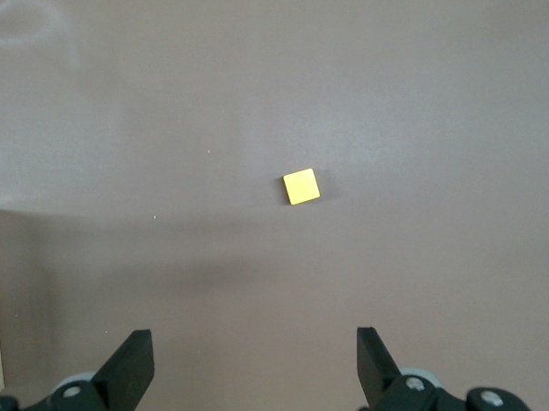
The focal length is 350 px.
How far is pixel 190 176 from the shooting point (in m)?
0.62

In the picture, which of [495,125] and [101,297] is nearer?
[495,125]

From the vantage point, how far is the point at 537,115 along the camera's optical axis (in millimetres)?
594

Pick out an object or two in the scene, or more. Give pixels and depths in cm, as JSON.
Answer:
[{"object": "block", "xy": [301, 187], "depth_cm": 58.4}]

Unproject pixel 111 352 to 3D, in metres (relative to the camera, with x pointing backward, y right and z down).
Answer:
(-0.656, -0.309, 0.279)

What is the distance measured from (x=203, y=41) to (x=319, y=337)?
570 millimetres

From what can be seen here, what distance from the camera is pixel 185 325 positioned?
2.126 ft

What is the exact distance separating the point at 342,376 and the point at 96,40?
753mm

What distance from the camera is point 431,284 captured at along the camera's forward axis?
2.061 ft

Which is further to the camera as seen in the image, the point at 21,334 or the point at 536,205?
the point at 21,334

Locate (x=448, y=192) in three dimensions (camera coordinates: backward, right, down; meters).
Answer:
(-0.612, 0.310, -0.023)

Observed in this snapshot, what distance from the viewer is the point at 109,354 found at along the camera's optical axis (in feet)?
2.15

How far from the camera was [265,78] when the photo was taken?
23.70 inches

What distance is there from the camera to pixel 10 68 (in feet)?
2.01

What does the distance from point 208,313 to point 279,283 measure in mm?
146

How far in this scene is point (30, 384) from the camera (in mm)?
667

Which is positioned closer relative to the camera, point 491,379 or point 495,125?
point 495,125

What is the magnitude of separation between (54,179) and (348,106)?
21.32 inches
